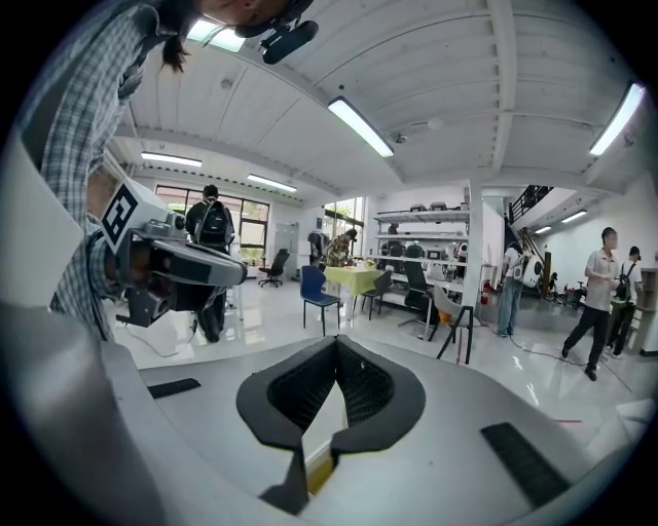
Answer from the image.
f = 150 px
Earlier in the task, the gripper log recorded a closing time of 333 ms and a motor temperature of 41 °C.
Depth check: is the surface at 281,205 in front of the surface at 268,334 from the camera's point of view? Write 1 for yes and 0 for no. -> 0
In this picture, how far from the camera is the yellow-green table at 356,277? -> About 2.16 m from the camera.
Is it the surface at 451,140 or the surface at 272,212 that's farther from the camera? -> That's the surface at 272,212.
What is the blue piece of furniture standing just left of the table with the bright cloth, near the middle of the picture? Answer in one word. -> Chair
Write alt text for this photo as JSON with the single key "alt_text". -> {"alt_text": "Fisheye view from a gripper of a bright white workshop with people, furniture and shelves in the background"}
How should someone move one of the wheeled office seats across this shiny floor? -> Roll it slowly by its backrest, steering clear of the cables and people.
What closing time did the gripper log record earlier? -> 333 ms
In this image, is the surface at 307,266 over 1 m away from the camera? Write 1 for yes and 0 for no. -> 1
